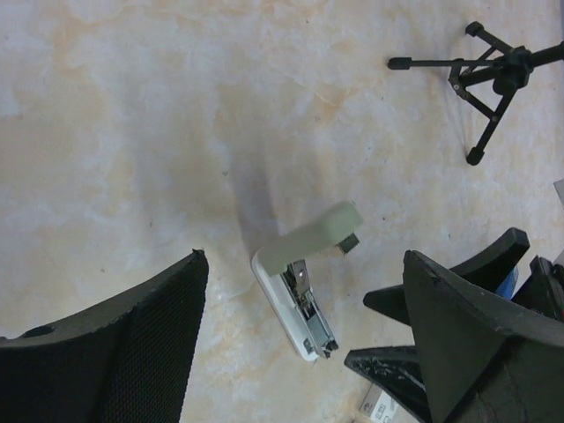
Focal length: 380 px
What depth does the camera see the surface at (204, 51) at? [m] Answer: 0.275 m
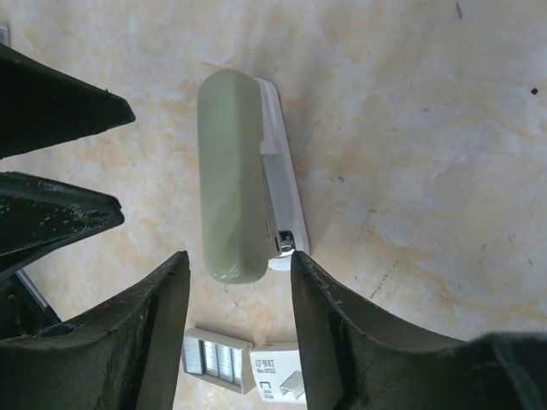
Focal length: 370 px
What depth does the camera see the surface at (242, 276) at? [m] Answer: 0.167 m
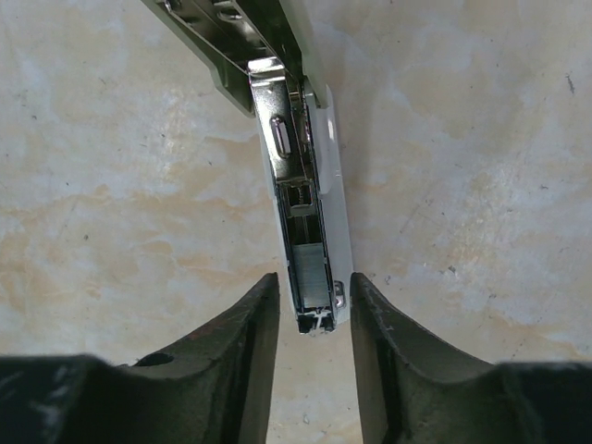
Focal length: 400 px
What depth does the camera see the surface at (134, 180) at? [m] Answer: 0.184 m
